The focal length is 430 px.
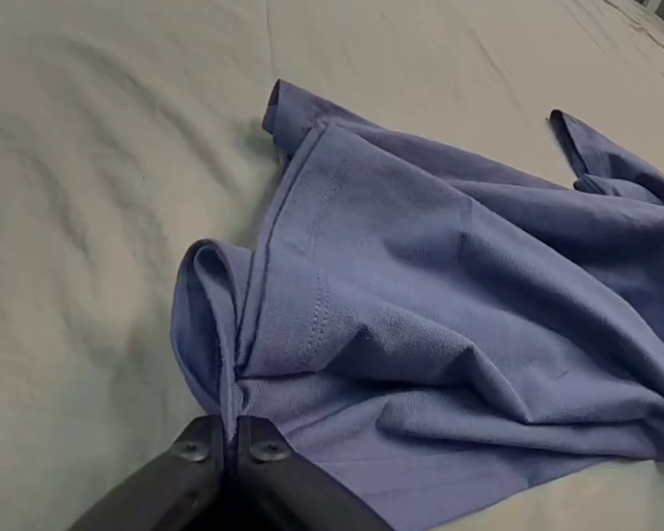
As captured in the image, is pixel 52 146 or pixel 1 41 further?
pixel 1 41

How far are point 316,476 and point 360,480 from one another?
8.5cm

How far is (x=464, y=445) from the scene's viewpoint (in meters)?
0.176

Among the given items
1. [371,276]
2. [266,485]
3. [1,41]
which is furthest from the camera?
[1,41]

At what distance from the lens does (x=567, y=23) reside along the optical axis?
51.9 centimetres

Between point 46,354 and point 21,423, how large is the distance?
0.104ft

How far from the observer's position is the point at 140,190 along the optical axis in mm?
201

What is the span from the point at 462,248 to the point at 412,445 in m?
0.092

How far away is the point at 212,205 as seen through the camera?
20.8 centimetres

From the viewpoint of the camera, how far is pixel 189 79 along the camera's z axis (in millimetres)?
252

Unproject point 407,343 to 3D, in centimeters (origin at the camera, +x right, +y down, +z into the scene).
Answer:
(2.9, 2.9, 16.2)

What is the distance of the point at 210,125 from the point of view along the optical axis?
0.769ft

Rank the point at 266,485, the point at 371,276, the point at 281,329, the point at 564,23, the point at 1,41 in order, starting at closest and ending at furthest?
the point at 266,485, the point at 281,329, the point at 371,276, the point at 1,41, the point at 564,23

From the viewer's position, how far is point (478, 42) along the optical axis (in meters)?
0.382

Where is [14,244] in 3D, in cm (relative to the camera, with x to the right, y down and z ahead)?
(-15.0, -0.8, 16.7)

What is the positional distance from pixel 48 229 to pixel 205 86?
138mm

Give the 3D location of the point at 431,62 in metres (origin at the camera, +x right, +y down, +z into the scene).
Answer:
(0.090, -0.166, 0.334)

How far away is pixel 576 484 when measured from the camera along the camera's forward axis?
18.5 centimetres

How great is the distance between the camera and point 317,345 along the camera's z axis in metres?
0.148

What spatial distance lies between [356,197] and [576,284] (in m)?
0.124

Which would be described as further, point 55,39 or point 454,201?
point 55,39

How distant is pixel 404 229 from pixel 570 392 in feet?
0.381

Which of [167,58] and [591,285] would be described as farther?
[167,58]
